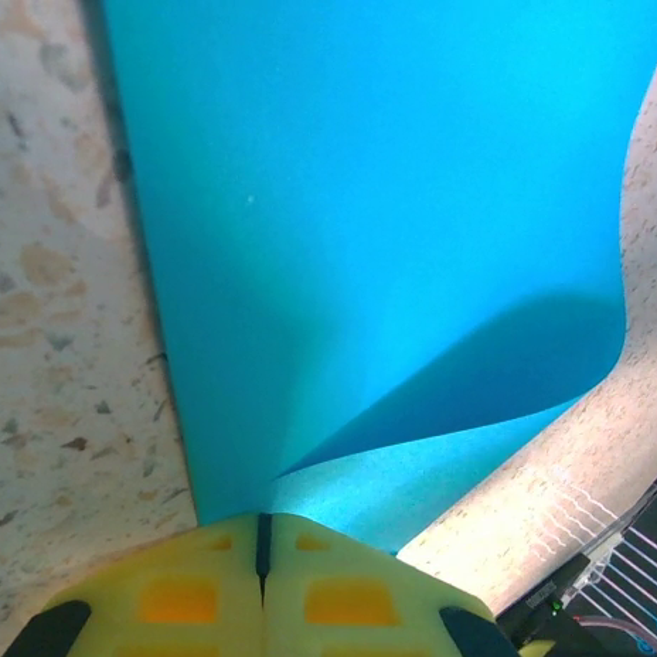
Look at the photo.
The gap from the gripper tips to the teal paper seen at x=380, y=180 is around 6.1 centimeters.
